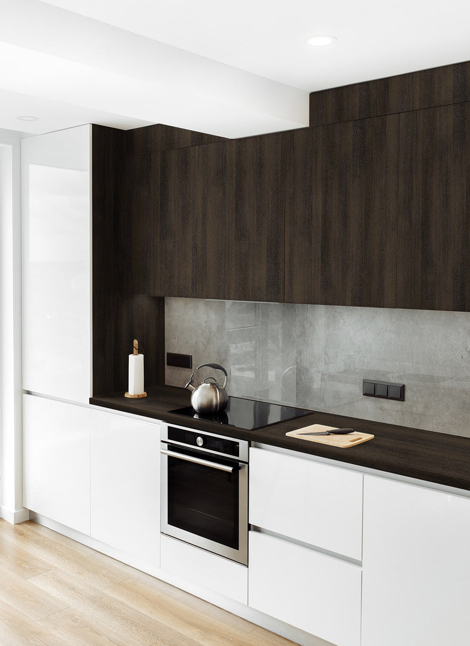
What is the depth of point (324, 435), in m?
2.63
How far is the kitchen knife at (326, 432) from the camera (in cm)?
269.7
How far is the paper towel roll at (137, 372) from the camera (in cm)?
349.8
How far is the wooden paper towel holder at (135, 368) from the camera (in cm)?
354.5
